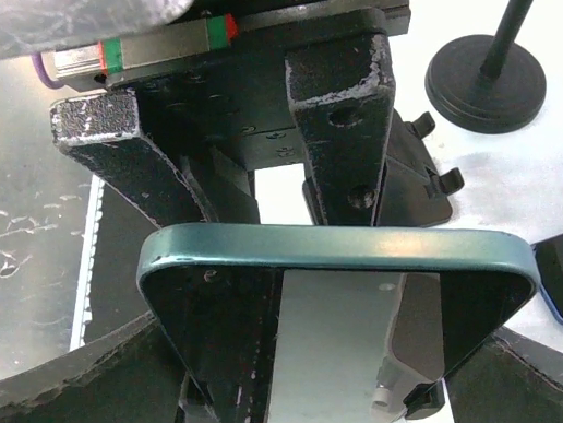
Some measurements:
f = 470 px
Fingertips: closer than 3 cm to the teal phone near [323, 319]?
Answer:
no
